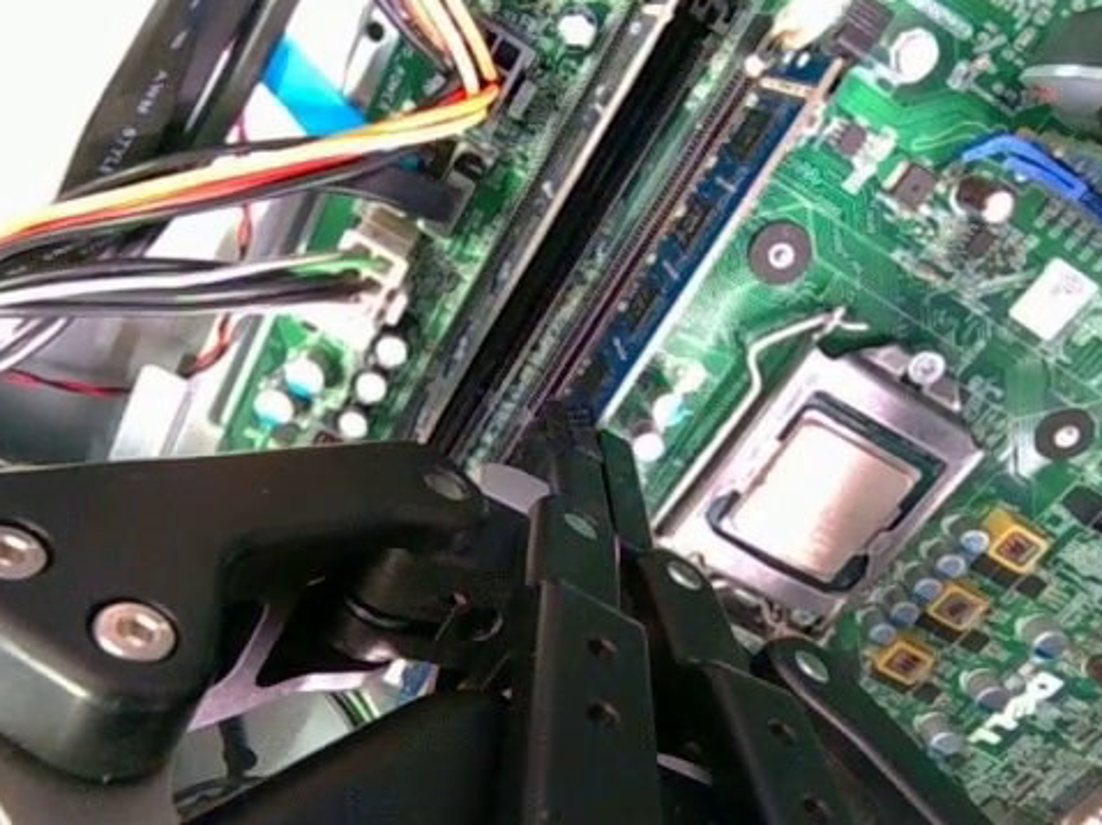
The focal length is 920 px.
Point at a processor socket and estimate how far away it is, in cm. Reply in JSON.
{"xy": [819, 478], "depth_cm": 19.2}
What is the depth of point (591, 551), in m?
0.121
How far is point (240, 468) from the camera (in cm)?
10.1
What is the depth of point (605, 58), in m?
0.149
